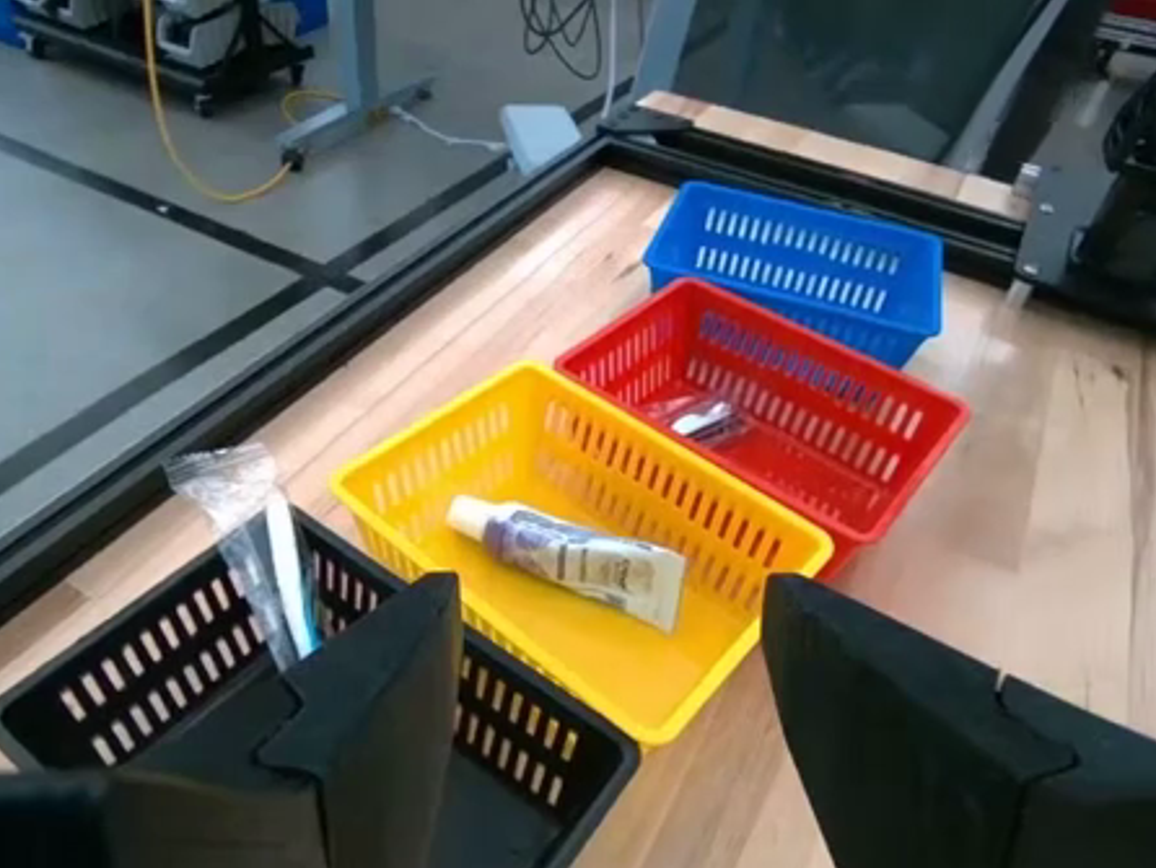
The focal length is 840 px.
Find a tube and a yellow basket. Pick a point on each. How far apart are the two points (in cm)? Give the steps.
Tube: pixel (623, 571), depth ≈ 32.4 cm
Yellow basket: pixel (524, 441), depth ≈ 37.5 cm
Difference in the image plane ≈ 6.5 cm
Depth difference = 37.5 - 32.4 = 5.1 cm
Distance = √(difference in the image plane² + depth difference²) = √(6.5² + 5.1²) = 8.3 cm
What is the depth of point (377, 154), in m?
2.614
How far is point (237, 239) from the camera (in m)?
2.161
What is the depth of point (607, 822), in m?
0.277
